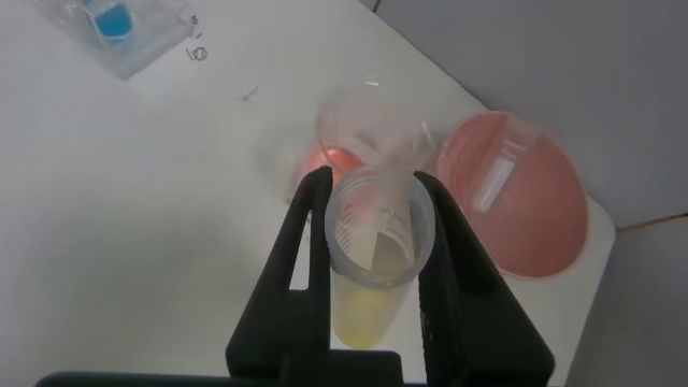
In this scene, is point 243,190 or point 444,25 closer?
point 243,190

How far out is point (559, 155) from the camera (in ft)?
1.057

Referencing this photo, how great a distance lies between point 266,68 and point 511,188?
275mm

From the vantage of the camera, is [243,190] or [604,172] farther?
[604,172]

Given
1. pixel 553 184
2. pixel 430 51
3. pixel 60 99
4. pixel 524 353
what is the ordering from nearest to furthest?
pixel 524 353
pixel 60 99
pixel 553 184
pixel 430 51

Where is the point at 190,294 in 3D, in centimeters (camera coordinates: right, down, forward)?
(-11.5, 7.4, 26.6)

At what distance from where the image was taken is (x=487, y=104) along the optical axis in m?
0.411

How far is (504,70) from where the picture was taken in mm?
369

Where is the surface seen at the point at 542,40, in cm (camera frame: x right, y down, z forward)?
(18.9, -14.8, 32.5)

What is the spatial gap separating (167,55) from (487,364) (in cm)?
36.1

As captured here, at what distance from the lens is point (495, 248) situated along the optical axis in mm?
332

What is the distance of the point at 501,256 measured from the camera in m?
0.325

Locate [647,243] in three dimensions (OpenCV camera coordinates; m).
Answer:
(0.347, 0.052, 0.392)

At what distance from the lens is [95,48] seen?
0.306m

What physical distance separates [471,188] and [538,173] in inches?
2.60

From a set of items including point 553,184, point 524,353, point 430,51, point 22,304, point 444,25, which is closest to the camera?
point 524,353

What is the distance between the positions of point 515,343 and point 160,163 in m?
0.296

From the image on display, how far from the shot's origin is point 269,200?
0.306 meters

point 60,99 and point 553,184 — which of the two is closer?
point 60,99

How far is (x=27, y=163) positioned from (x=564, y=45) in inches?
18.24

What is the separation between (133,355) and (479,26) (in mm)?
418

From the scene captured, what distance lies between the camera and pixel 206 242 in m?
0.281

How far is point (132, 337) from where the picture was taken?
247mm
